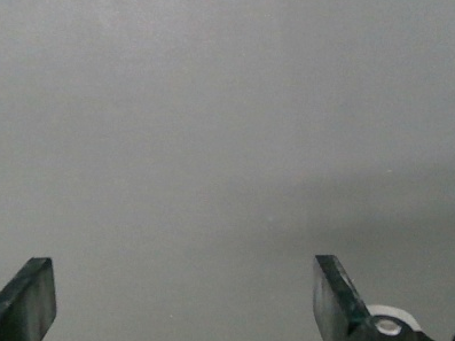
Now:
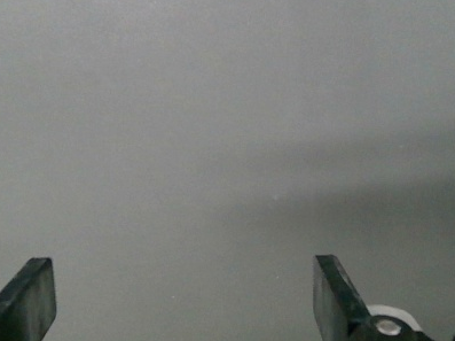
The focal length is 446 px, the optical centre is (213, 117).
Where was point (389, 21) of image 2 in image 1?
[375, 53]
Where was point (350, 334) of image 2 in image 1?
on the gripper
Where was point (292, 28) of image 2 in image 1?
[285, 59]
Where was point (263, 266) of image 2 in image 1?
[258, 286]
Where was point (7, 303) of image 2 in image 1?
on the gripper
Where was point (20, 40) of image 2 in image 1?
[32, 69]
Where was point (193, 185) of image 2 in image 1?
[191, 206]
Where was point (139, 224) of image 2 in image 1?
[140, 243]
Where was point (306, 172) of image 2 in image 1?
[299, 195]
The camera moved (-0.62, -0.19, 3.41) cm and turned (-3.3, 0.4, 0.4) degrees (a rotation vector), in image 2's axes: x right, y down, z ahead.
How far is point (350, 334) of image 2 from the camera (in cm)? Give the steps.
In image 1: it moves with the camera, so can't triangulate
Estimated depth ≈ 11.3 cm
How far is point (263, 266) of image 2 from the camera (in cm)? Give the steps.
In image 1: (258, 286)
Lens distortion: small
Without the rotation = (258, 286) rotated by (3.3, -0.4, -0.4) degrees = (255, 257)
Shift in y = 257 − 266 = -9 px, too small to triangulate
Estimated depth ≈ 55.2 cm
